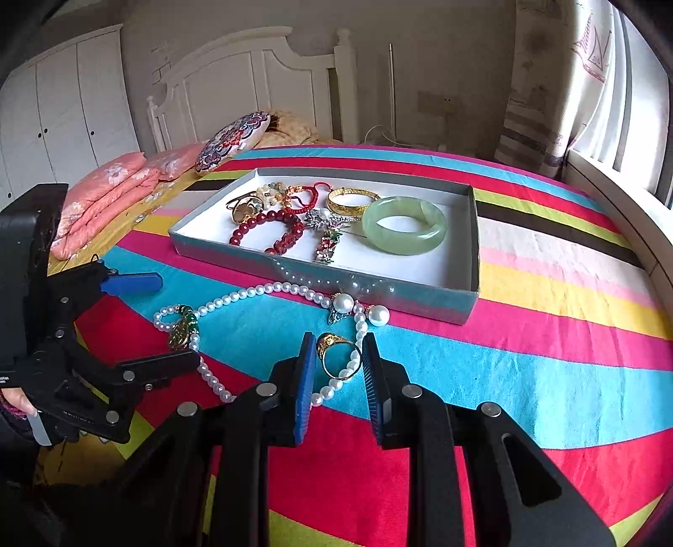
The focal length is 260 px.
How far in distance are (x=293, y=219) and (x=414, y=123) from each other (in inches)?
38.28

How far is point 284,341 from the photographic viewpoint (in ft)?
0.533

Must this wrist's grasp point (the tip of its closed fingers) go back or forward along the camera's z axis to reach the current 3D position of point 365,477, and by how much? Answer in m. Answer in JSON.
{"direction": "back", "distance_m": 0.031}

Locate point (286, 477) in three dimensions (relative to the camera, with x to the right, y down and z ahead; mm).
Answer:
(-26, 100, 100)

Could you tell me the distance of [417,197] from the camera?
27.3cm

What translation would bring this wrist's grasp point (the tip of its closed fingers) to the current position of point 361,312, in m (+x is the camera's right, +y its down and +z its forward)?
(0.014, -0.014, 0.040)

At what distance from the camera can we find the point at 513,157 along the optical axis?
1.986 feet

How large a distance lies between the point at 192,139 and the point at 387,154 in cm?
152.4

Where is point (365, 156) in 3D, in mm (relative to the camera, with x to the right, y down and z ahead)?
(48, -214, 420)

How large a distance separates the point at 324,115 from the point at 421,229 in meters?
1.044

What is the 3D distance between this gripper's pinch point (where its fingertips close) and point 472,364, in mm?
82

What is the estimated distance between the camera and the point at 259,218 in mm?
264

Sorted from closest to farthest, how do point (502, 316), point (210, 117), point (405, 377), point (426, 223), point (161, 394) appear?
point (405, 377) → point (161, 394) → point (502, 316) → point (426, 223) → point (210, 117)

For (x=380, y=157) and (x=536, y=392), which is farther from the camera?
(x=380, y=157)

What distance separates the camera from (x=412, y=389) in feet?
0.253

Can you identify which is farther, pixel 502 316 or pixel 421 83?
pixel 421 83

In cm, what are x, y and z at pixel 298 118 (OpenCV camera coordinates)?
(-17.8, -71.9, 99.8)

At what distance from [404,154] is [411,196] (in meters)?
0.206

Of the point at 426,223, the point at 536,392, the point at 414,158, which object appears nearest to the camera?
the point at 536,392

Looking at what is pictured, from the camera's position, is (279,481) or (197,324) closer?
(279,481)

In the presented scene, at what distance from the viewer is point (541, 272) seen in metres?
0.184

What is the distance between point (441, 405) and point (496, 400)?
83 millimetres

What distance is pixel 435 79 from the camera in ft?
2.488

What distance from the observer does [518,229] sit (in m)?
0.235

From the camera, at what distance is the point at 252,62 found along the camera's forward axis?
2.896 feet

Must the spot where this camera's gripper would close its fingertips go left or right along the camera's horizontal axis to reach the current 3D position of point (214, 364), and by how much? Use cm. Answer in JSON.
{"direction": "left", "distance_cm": 8.4}

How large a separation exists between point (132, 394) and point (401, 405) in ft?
0.414
